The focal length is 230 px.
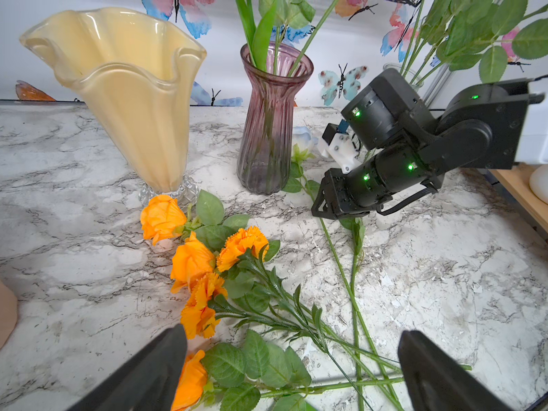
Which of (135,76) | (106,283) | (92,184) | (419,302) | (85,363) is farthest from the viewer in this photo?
(92,184)

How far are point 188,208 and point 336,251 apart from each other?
0.847 ft

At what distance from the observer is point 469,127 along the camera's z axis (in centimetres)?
17.2

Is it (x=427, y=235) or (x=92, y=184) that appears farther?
(x=427, y=235)

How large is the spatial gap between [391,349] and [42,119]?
0.712m

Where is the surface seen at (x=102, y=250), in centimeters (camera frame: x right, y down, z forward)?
(-24.1, 6.0, 34.6)

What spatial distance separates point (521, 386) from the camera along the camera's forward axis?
1.018ft

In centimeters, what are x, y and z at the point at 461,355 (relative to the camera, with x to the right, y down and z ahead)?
(28.6, 21.3, 32.5)

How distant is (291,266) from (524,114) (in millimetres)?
306

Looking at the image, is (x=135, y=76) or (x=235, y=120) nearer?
(x=135, y=76)

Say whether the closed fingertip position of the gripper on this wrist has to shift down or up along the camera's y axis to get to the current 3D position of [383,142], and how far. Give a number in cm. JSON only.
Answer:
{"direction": "up", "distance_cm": 11.6}

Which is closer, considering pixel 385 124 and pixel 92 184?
pixel 385 124

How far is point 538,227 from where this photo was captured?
0.512 m

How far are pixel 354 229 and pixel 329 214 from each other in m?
0.101

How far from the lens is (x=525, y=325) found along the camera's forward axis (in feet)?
1.198

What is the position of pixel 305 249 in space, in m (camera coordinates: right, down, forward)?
(0.056, 0.071, 0.390)

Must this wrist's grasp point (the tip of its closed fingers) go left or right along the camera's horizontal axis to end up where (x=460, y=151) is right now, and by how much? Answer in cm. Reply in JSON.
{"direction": "right", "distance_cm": 15.0}

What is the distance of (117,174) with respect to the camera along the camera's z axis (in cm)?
42.4

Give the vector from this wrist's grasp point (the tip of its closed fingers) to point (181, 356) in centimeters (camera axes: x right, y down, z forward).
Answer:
(-4.8, 1.1, 1.1)

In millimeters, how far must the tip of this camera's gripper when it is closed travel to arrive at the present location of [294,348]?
247

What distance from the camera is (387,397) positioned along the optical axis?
0.283 m

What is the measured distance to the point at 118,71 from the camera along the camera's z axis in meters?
0.212

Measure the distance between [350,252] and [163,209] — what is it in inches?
12.12

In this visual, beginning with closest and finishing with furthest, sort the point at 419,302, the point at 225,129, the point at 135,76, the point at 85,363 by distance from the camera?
the point at 135,76, the point at 85,363, the point at 419,302, the point at 225,129

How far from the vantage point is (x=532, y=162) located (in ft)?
0.537

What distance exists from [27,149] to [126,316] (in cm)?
34.1

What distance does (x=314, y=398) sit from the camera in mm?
276
